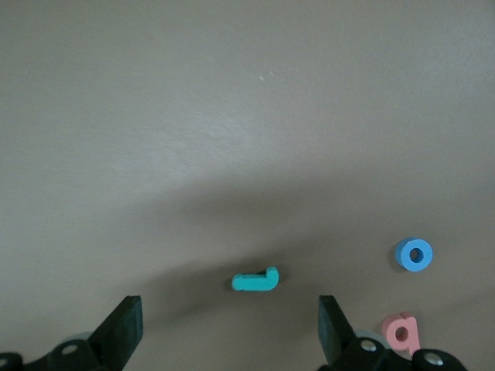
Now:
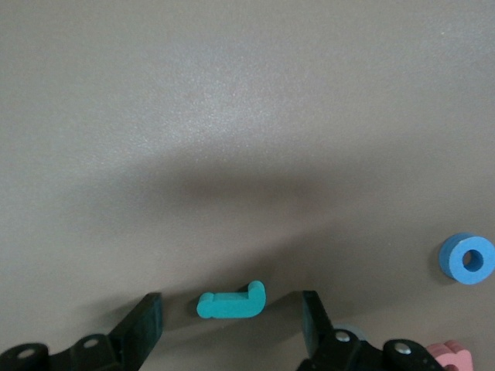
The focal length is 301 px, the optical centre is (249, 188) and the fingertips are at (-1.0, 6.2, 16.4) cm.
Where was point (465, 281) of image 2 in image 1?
[412, 270]
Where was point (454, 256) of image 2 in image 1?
[404, 253]
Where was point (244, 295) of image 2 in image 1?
[264, 276]
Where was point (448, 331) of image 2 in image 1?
[402, 305]
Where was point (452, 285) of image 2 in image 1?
[404, 273]
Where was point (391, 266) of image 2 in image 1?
[363, 259]
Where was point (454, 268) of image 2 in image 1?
[404, 261]
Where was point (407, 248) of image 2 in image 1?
[374, 247]
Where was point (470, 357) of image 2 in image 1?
[415, 322]
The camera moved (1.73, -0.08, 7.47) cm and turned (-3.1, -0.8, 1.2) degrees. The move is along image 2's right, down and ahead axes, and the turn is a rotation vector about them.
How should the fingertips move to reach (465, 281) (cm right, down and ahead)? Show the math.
In image 1: (412, 270)
Lens distortion: small
With the camera's turn undone = (412, 270) rotated by (3.1, 0.8, -1.2) degrees = (417, 250)
Shift in x = 417 - 465 = -48 px
Pixels from centre = 417 - 249 = 168 px
Depth = (focal length × move right - pixels from centre × move ahead) / shift = (301 × 1.73 - 168 × 7.47) / (-48) = (520.73 - 1254.96) / (-48) = -734.23 / (-48) = 15.3 cm
Right of the camera = (x - centre x) × depth / focal length = (465 - 249) × 15.3 / 301 = 11.0 cm
Down from the camera = (y - centre y) × depth / focal length = (281 - 188) × 15.3 / 301 = 4.7 cm
From the fingertips = (right, down, depth) - fingertips = (11.0, 4.7, 15.3) - (-1.0, 6.2, 16.4) = (12.0, -1.5, -1.1) cm
Would the fingertips close on that exact spot? no
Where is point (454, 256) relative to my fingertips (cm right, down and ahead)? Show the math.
In image 1: (404, 253)
Lens distortion: small
With the camera's turn undone = (404, 253) rotated by (3.1, 0.8, -1.2) degrees = (409, 233)
Shift in x = 409 - 454 = -45 px
Pixels from centre = 409 - 249 = 160 px
Depth = (focal length × move right - pixels from centre × move ahead) / shift = (301 × 1.73 - 160 × 7.47) / (-45) = (520.73 - 1195.2) / (-45) = -674.47 / (-45) = 15.0 cm
Right of the camera = (x - centre x) × depth / focal length = (454 - 249) × 15.0 / 301 = 10.2 cm
Down from the camera = (y - centre y) × depth / focal length = (256 - 188) × 15.0 / 301 = 3.4 cm
From the fingertips = (right, down, depth) - fingertips = (10.2, 3.4, 15.0) - (-1.0, 6.2, 16.4) = (11.2, -2.8, -1.4) cm
Would the fingertips close on that exact spot? no
